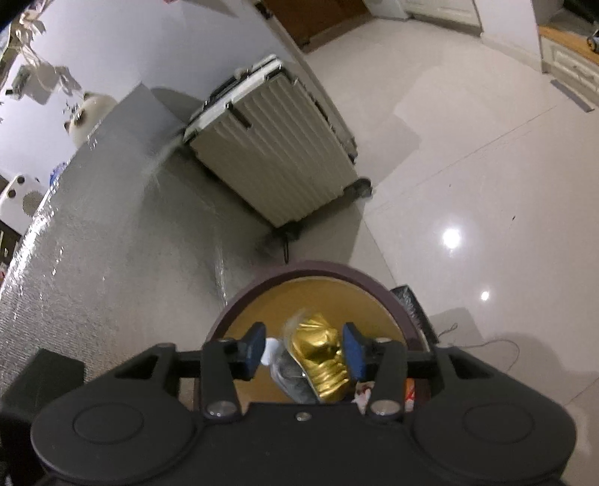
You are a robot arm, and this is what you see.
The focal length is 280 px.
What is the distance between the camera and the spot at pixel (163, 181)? 20.7 inches
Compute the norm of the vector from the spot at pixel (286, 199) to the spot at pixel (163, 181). 16.9 inches
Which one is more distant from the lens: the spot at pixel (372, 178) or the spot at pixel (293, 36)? the spot at pixel (293, 36)
